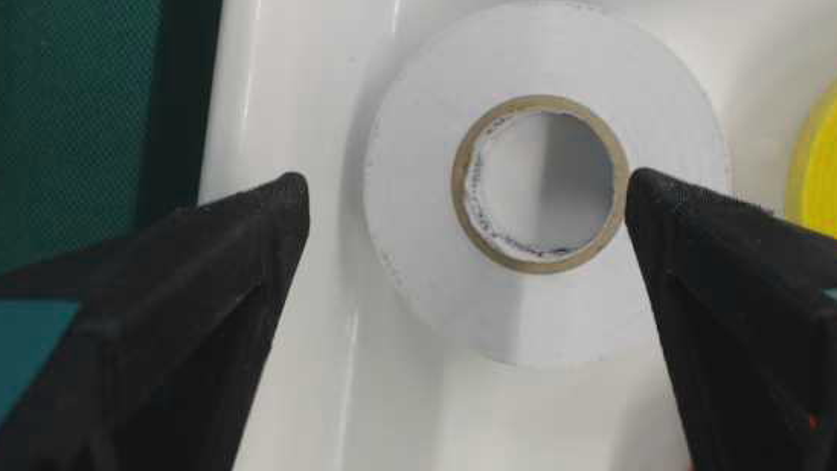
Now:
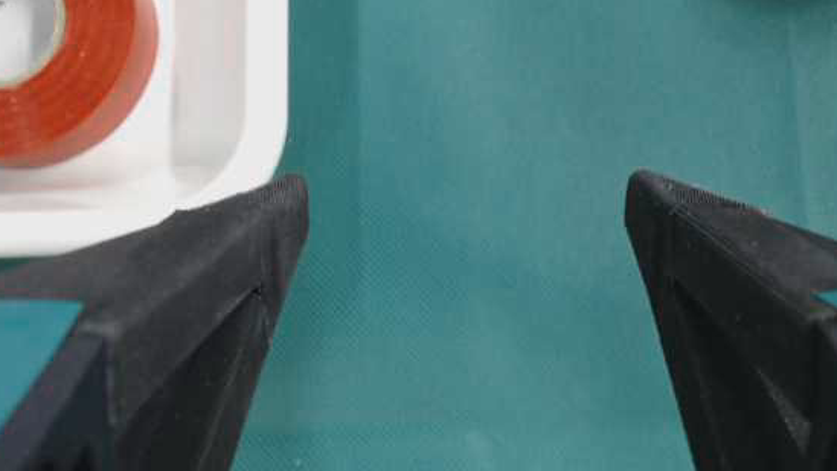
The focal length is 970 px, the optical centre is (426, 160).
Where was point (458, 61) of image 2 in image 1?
out of view
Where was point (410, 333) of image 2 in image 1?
out of view
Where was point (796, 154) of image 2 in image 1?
out of view
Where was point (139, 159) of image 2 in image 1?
out of view
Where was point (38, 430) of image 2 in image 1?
on the gripper
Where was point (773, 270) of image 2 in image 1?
on the gripper
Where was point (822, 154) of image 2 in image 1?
out of view
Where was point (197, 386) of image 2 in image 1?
on the gripper
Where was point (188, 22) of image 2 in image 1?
out of view
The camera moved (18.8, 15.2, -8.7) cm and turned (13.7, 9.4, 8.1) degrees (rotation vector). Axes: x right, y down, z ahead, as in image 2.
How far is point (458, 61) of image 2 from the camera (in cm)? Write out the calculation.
In image 1: out of view, so can't triangulate
Depth by eye: about 27.4 cm
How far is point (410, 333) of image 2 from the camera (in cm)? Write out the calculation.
In image 1: out of view, so can't triangulate
Depth by eye: about 25.8 cm
